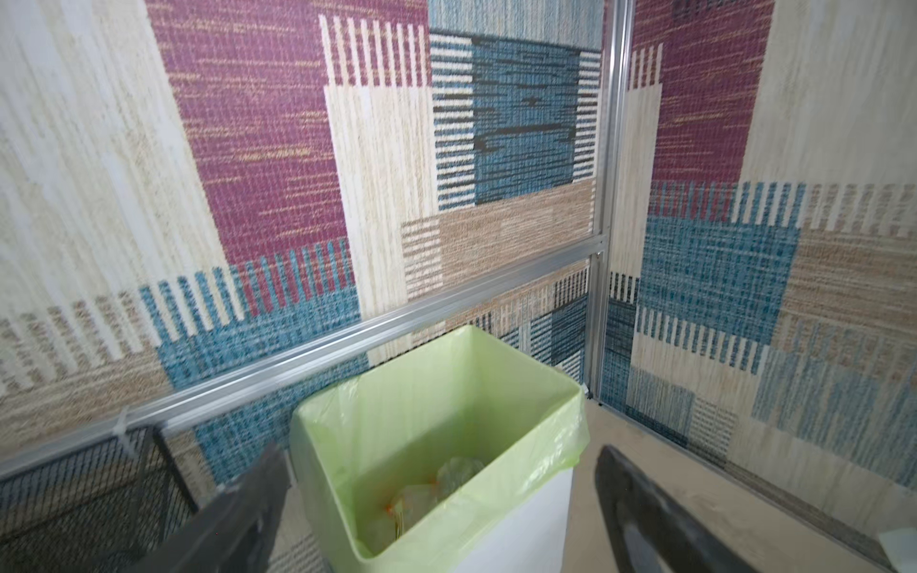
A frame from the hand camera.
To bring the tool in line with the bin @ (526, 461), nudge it right.
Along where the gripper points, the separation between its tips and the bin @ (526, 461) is 152 millimetres.
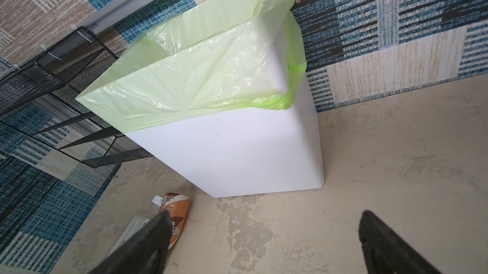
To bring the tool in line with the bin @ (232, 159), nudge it left.
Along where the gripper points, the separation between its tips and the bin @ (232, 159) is 196 millimetres.
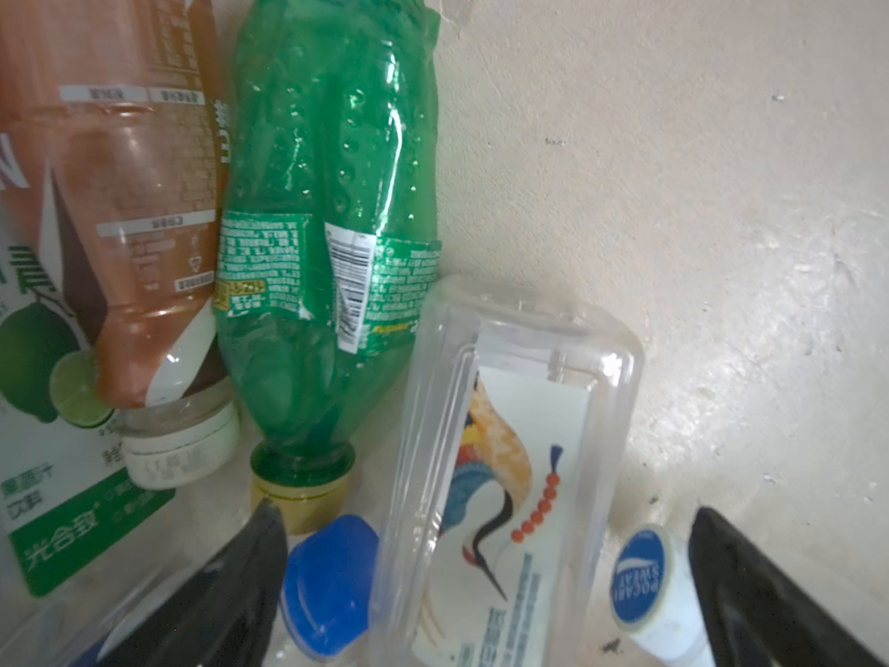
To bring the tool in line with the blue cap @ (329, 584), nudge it left.
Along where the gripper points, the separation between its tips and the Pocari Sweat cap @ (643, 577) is 17 millimetres.
